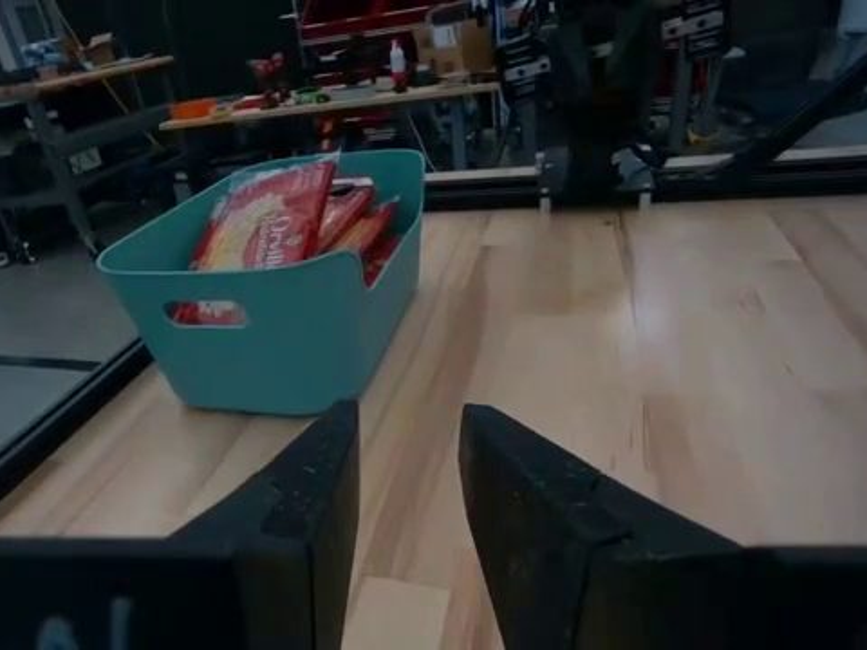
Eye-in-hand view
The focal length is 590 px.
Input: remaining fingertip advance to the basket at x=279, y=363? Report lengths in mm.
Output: Approximately 249 mm.
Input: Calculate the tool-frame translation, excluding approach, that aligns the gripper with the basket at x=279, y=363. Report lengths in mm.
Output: 66 mm to the left, 93 mm down.
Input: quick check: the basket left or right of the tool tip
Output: Left.
